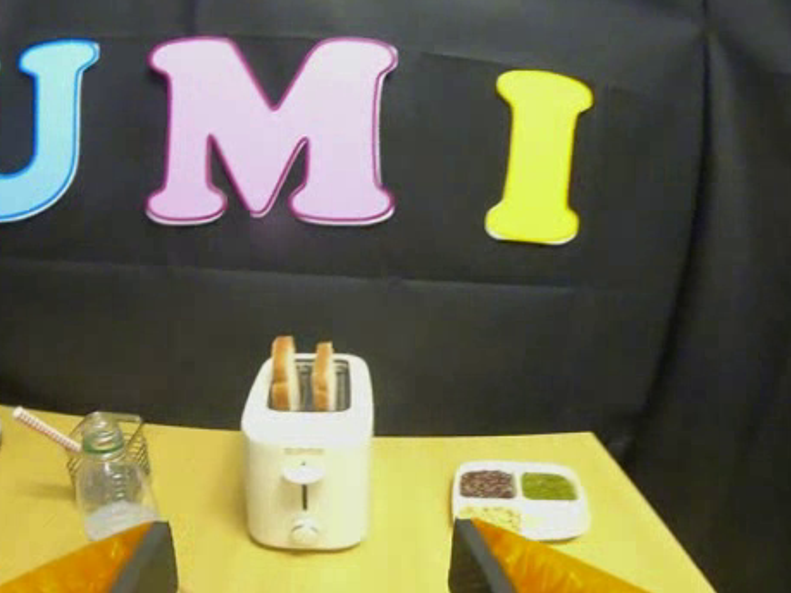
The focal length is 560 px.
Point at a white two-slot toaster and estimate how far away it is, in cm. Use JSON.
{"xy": [309, 449], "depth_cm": 47.2}
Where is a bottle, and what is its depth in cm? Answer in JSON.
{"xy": [109, 474], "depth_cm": 54.4}
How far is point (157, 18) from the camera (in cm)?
70.5
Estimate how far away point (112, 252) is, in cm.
78.6
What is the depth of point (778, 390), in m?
0.691
